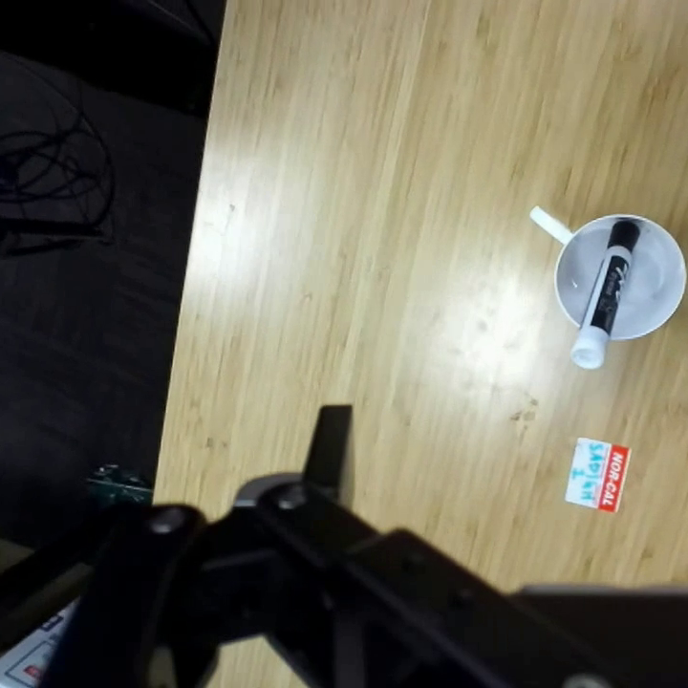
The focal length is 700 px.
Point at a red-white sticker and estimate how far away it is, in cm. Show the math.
Location: (601, 460)
Endpoints: (590, 507), (605, 443)
Size in the image = √((605 - 590)² + (507 - 443)²) = 66 px
Physical size ≈ 5.0 cm
Depth = focal length · physical size / size in the image = 700 · 5.0 / 66 = 53.0 cm
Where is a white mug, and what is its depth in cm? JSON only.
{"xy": [652, 292], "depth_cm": 43.7}
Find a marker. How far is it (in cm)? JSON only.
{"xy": [589, 350], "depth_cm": 38.7}
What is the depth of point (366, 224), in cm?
51.3
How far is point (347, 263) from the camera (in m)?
0.522
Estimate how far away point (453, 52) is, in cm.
47.8
